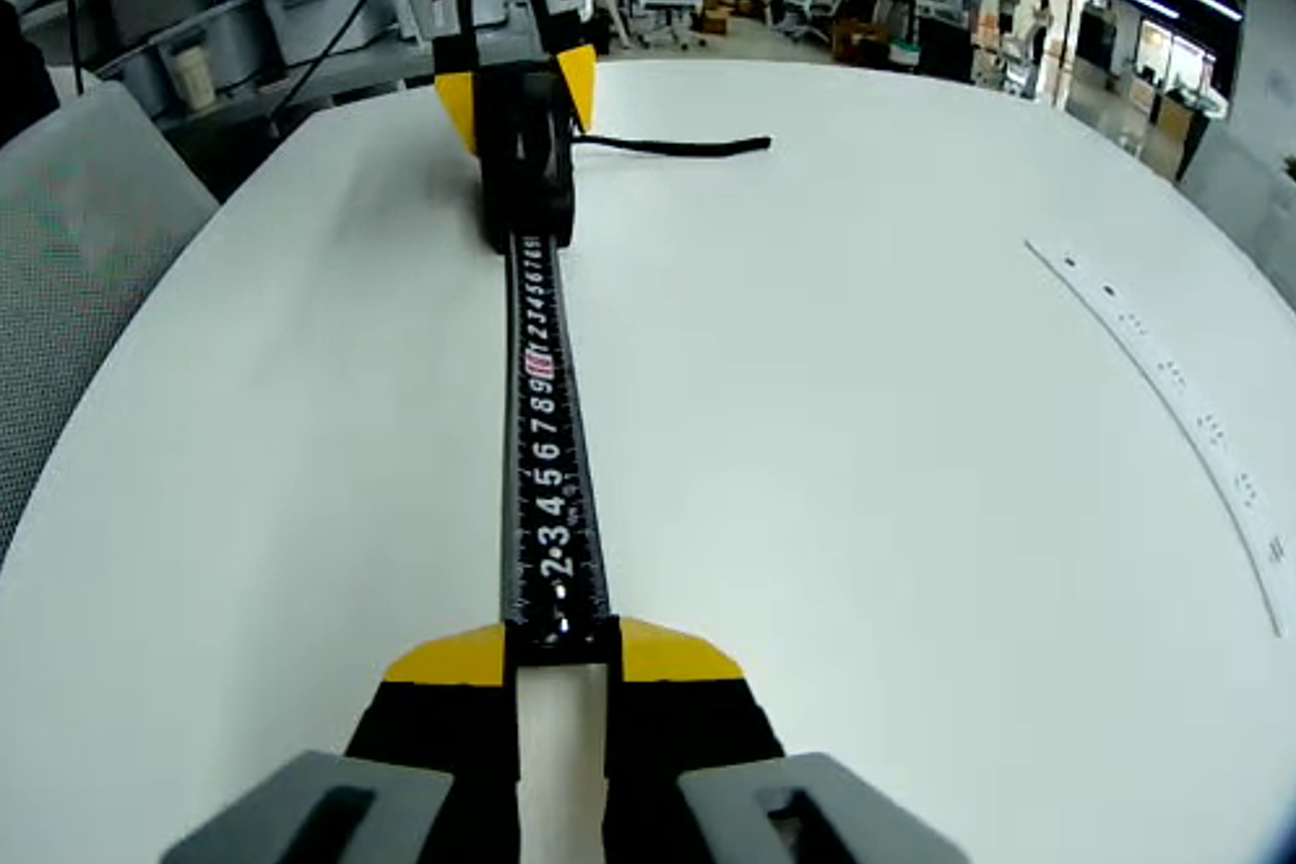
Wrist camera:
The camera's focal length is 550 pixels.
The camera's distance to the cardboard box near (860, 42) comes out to 337cm.
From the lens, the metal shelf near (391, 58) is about 95cm away.
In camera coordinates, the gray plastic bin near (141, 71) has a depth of 103cm.
